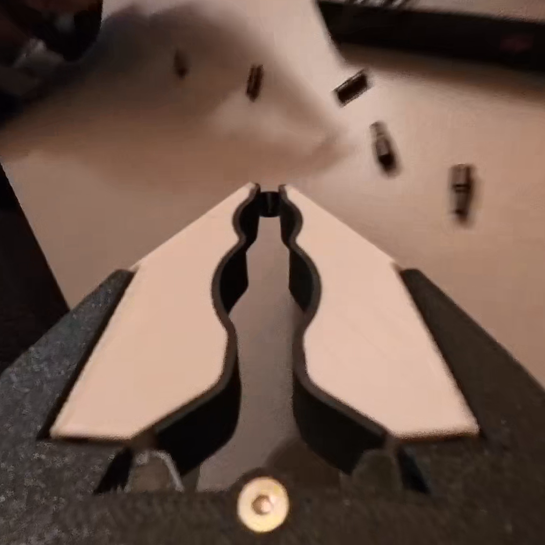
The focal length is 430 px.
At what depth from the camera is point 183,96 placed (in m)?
0.22

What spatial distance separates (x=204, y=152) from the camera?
0.677ft

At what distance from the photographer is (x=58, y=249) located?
0.23 m

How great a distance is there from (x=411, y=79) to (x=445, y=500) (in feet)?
0.53

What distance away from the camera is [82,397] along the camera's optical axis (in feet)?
0.23

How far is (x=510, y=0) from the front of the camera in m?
0.14

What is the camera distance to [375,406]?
2.76 inches

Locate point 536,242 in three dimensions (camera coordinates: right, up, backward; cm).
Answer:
(8.4, 1.1, -13.7)

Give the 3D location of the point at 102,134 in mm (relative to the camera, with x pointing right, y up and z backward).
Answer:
(-98, 81, -242)

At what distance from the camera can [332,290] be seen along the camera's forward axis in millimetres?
91

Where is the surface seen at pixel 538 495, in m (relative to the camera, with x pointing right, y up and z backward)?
(0.035, -0.029, -0.060)

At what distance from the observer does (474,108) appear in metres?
0.16

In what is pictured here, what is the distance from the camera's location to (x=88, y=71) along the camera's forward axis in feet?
0.87
